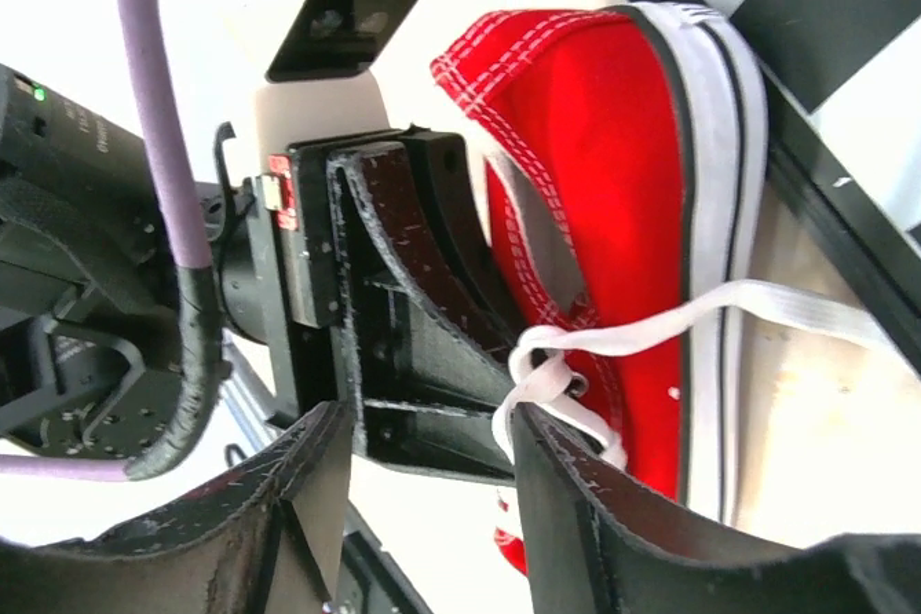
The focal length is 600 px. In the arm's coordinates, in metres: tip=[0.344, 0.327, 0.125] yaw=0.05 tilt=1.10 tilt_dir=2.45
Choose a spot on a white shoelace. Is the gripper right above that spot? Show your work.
White shoelace: at (789, 306)
Going straight down, the gripper lands at: (520, 390)
Error right in the image ≈ 0.041 m
Error up in the image ≈ 0.024 m
Image right, in the arm's axes = (cos(yaw), sin(yaw)) = (cos(0.05), sin(0.05)) = (0.999, 0.050)
Image up, in the arm's axes = (-sin(yaw), cos(yaw)) = (-0.050, 0.999)
Move = error right × image right + error up × image up = 0.041 × (0.999, 0.050) + 0.024 × (-0.050, 0.999) = (0.040, 0.026) m
Target = tip + move = (0.344, 0.327) + (0.040, 0.026) = (0.384, 0.353) m
Distance to move = √(0.040² + 0.026²) = 0.048 m
Lined up (within 0.02 m)? 0.048 ≥ 0.02, so no
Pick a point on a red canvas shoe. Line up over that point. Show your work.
Red canvas shoe: at (611, 95)
Going straight down, the gripper lands at: (520, 390)
Error right in the image ≈ 0.018 m
Error up in the image ≈ 0.076 m
Image right, in the arm's axes = (cos(yaw), sin(yaw)) = (cos(0.05), sin(0.05)) = (0.999, 0.050)
Image up, in the arm's axes = (-sin(yaw), cos(yaw)) = (-0.050, 0.999)
Move = error right × image right + error up × image up = 0.018 × (0.999, 0.050) + 0.076 × (-0.050, 0.999) = (0.014, 0.077) m
Target = tip + move = (0.344, 0.327) + (0.014, 0.077) = (0.358, 0.404) m
Distance to move = √(0.014² + 0.077²) = 0.078 m
Lined up to begin with (within 0.02 m)? 0.078 ≥ 0.02, so no
